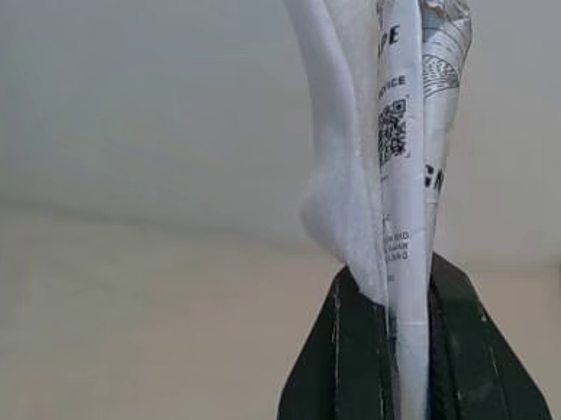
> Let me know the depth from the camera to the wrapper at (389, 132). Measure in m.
0.092 m
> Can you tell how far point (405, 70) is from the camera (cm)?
9.5 cm
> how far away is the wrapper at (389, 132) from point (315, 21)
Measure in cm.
2.4 cm
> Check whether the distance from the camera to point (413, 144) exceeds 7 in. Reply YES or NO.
NO
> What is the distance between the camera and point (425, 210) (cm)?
8.4 cm
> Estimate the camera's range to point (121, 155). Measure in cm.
91.9 cm
